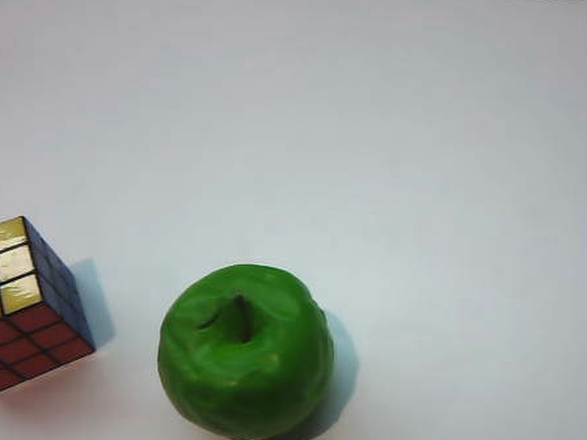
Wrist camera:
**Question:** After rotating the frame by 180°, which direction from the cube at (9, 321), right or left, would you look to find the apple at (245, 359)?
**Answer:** Left

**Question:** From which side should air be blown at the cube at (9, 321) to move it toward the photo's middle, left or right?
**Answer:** Left

